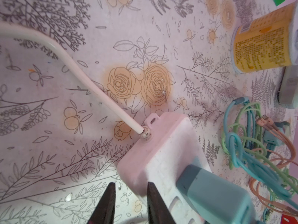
Prompt: What is the vertical displacement of the yellow can at pixel (262, 44) from the gripper axis in the gripper's own frame?
Response: Moving 3.7 inches up aligns it.

Prompt: Does reaching the teal plug at pixel (215, 194) mean moving the hand left or right?
Response: From what I can see, right.

Prompt: distance camera the teal plug at pixel (215, 194)
Response: It's roughly 3.6 inches from the lens.

Prompt: How far must the end effector move forward until its tips are level with the yellow can at pixel (262, 44)?
Response: Close to 5.2 inches.

